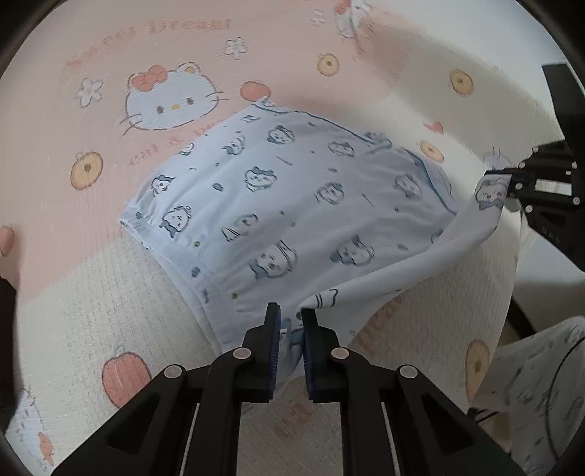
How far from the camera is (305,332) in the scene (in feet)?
0.306

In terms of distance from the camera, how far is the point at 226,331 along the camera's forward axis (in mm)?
154

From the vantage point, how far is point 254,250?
0.179 m

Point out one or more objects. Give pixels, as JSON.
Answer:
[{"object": "pale blue garment", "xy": [292, 205]}]

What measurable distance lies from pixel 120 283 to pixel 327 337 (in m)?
0.199

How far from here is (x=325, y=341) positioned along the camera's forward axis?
85 millimetres

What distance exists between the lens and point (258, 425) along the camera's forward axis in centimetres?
11.9

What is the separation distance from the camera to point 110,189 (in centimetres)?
23.4

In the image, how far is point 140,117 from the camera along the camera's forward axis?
0.262m

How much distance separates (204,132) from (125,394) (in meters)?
0.359

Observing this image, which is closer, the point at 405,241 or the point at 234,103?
the point at 405,241

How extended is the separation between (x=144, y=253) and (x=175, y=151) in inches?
6.99

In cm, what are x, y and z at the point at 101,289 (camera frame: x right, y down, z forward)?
(-19.0, 4.1, 16.4)

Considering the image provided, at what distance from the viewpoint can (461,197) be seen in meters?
0.260

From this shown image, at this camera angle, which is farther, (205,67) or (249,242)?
(205,67)

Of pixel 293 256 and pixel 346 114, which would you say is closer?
pixel 293 256

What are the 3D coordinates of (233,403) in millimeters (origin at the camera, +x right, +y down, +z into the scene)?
(-17, 47, 55)

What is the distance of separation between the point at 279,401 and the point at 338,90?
21.96 inches
